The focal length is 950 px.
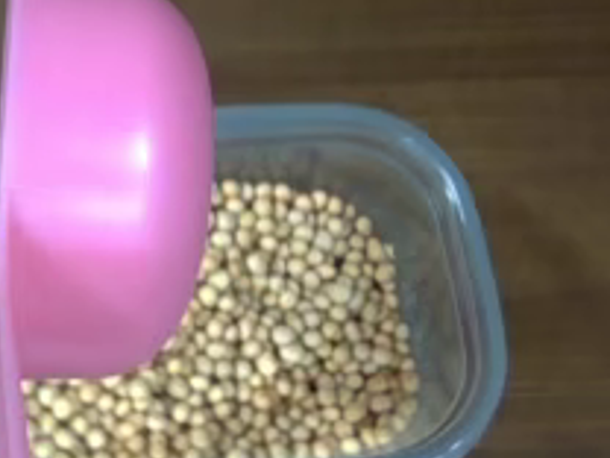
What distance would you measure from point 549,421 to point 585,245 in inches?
2.67

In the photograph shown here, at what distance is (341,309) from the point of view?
32.6 cm

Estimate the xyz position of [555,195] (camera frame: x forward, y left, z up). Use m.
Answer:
(0.391, -0.089, 0.012)

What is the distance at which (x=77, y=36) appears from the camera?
4.79 inches

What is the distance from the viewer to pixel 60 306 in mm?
118

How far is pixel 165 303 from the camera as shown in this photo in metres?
0.12

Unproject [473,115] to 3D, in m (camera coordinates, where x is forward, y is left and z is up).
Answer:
(0.398, -0.061, 0.044)

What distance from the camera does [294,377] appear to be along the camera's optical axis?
0.31 meters

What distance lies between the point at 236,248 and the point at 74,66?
0.20m

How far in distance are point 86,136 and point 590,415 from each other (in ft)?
0.94

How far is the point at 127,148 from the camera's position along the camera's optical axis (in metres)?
0.12

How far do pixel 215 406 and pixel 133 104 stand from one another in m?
0.19

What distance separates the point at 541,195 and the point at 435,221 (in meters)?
0.09

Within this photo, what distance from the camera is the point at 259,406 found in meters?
0.30

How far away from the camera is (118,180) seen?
11.7 centimetres

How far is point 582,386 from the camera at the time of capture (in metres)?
0.37

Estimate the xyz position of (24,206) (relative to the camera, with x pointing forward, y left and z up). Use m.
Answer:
(0.112, 0.034, 0.003)

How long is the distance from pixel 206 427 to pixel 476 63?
7.72 inches
